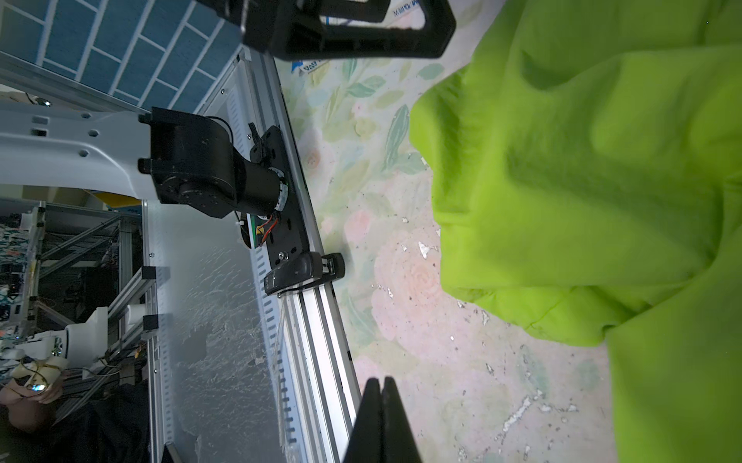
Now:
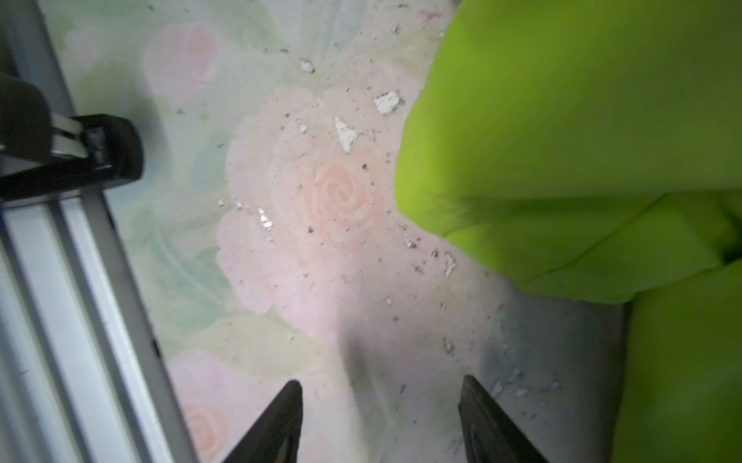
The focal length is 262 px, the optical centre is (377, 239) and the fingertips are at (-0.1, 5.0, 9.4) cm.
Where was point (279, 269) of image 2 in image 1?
[397, 317]
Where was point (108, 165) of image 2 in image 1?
[334, 273]
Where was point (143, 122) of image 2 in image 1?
[344, 253]
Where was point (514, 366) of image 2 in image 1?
[538, 388]
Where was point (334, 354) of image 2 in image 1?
[425, 366]
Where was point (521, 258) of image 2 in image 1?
[518, 315]
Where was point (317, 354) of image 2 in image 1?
[416, 365]
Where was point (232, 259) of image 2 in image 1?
[378, 312]
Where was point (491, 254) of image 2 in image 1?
[501, 312]
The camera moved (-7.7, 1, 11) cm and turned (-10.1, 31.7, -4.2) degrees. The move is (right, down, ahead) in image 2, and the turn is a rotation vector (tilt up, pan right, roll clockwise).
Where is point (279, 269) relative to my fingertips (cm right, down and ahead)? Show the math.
Same point in image 1: (397, 317)
Lens distortion: small
Without the rotation = (397, 317) rotated by (10.1, -31.7, 4.2) degrees = (239, 270)
Shift in x = 239 - 279 = -40 px
Pixels from centre = 239 - 377 = -138 px
Depth = (focal length * move right - pixels from centre * move ahead) / shift = (262 * (-7.7) - (-138) * 11) / (-40) = (-2017.4 - (-1518)) / (-40) = -499.4 / (-40) = 12.5 cm
Right of the camera = (x - centre x) * depth / focal length = (279 - 377) * 12.5 / 262 = -4.7 cm
Down from the camera = (y - centre y) * depth / focal length = (269 - 239) * 12.5 / 262 = 1.4 cm
From the fingertips = (right, down, depth) - fingertips = (-4.7, 1.4, 12.5) - (-0.1, 5.0, 9.4) = (-4.6, -3.6, 3.1) cm
Between the fingers? no
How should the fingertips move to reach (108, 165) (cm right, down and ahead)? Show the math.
Same point in image 1: (334, 273)
Lens distortion: small, but non-square pixels can throw off triangulation
Estimated depth ≈ 11.9 cm
Right of the camera ≈ -12.2 cm
Down from the camera ≈ -3.2 cm
From the fingertips = (right, down, depth) - fingertips = (-12.2, -3.2, 11.9) - (-0.1, 5.0, 9.4) = (-12.1, -8.2, 2.5) cm
Between the fingers? no
